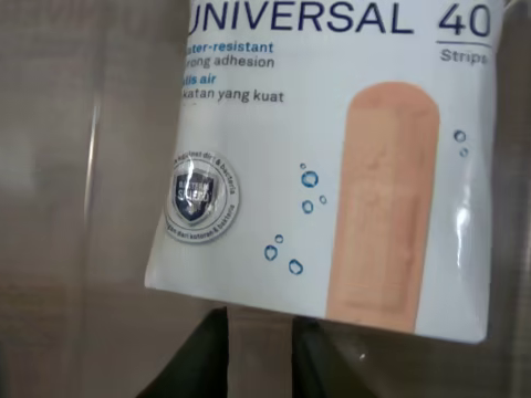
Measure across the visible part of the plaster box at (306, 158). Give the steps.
Physical size ≈ 7.1 cm
Endpoints: (176, 149), (491, 172)
Size in pixels = sqrt((491 - 176)^2 + (172 - 149)^2) = 316 px
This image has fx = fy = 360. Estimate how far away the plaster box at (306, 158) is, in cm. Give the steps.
Distance from the camera = focal length * physical size / size in pixels = 360 * 7.1 / 316 = 8.1 cm
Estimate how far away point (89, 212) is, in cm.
14.3
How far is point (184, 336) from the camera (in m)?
0.136
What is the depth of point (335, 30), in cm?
7.8
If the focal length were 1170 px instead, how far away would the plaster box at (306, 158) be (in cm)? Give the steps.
Distance from the camera = focal length * physical size / size in pixels = 1170 * 7.1 / 316 = 26.3 cm
